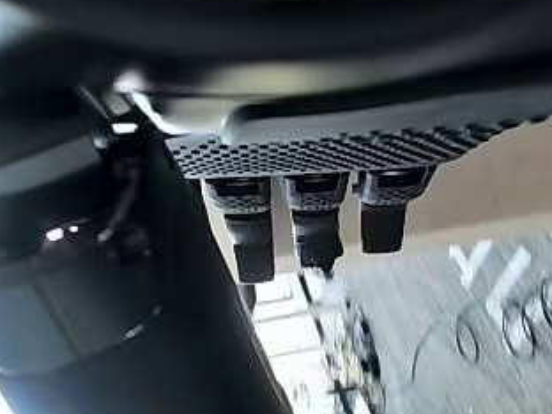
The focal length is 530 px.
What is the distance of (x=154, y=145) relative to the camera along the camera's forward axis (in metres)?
0.063

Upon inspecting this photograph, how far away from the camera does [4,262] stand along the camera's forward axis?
0.178 feet

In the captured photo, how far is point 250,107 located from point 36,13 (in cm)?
2.1

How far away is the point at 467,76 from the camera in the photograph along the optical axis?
5.5 cm

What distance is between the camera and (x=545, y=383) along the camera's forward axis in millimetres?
1284

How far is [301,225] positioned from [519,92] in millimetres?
114

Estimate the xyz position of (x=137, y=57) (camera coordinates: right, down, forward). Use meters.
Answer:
(-0.012, -0.013, 0.048)

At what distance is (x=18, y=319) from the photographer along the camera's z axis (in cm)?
5.5

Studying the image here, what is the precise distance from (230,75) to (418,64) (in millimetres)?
17

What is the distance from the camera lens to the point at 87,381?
0.193 feet

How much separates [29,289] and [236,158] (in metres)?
0.045

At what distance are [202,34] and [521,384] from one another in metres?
1.552

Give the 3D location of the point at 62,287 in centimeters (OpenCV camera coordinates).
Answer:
(-2.3, 0.9, 5.6)

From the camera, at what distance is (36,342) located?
57 mm

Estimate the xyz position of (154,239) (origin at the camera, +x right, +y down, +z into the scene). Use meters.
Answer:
(-0.014, 0.004, 0.060)

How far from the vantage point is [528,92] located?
57 millimetres

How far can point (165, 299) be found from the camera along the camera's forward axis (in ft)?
0.199
